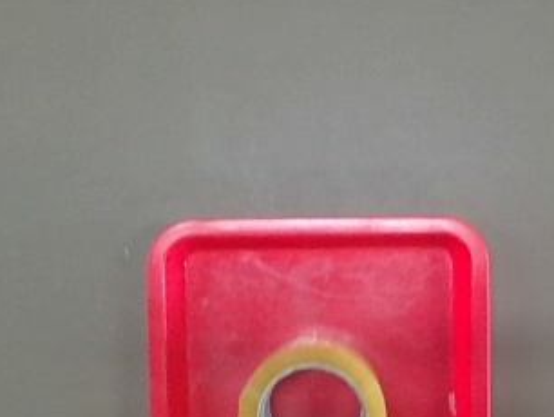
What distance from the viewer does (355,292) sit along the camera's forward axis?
571mm

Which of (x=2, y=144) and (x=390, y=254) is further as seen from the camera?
(x=2, y=144)

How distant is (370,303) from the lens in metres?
0.569

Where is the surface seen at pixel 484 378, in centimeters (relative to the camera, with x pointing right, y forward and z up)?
(16.5, 53.6, -13.5)

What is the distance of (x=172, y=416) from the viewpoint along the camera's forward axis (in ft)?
1.842

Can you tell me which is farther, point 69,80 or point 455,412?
point 69,80

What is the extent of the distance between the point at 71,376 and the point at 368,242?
0.268m

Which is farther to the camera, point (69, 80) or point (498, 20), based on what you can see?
point (69, 80)

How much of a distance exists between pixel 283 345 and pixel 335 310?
52 millimetres

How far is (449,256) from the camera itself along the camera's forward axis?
55.9 centimetres

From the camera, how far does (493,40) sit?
0.568 meters

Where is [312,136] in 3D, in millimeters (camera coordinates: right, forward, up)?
(30, 581, 58)

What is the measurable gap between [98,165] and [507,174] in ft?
1.100

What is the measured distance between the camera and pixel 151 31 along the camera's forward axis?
23.58 inches

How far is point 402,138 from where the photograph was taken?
57.3cm

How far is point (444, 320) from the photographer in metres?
0.562

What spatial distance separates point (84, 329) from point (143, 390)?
0.070 metres

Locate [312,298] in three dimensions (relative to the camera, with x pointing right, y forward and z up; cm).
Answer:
(3.0, 57.4, -7.4)

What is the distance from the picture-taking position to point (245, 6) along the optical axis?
23.28 inches

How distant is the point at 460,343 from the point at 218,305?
0.659 feet

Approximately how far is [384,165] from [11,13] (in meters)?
0.327
